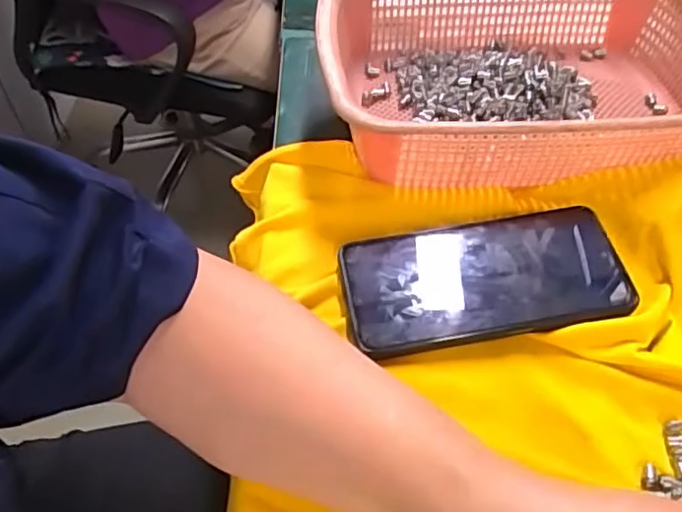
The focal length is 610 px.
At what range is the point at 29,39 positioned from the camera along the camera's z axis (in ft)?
3.646

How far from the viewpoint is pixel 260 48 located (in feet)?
3.473

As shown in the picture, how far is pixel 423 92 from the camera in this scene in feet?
1.535

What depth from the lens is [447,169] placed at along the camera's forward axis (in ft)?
1.294

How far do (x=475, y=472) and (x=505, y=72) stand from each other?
0.352 meters

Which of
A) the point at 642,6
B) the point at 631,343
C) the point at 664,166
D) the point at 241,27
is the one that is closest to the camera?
the point at 631,343

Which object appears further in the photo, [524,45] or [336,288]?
[524,45]

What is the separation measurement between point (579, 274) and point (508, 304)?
0.048 m

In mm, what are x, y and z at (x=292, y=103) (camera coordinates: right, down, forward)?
(-40, -124, 495)

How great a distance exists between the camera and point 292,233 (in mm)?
397

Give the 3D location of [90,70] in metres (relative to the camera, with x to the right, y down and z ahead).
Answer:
(-0.453, -0.335, 1.094)

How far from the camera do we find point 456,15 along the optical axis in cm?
51.9

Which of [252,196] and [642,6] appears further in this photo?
[642,6]

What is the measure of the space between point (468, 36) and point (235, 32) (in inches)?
24.48

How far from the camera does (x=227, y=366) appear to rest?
10.04 inches

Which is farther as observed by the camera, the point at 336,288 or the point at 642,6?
the point at 642,6

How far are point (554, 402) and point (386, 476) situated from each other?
13.9 cm

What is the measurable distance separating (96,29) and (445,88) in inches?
34.36

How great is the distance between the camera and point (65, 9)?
1.086 meters

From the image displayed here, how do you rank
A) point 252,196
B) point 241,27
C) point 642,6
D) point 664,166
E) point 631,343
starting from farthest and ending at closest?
point 241,27 > point 642,6 > point 252,196 > point 664,166 > point 631,343

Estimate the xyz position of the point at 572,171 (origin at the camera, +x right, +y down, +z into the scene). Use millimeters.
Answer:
(153, -56, 400)

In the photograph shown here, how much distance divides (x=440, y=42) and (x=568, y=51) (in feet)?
0.376

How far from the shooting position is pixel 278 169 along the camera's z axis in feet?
1.446
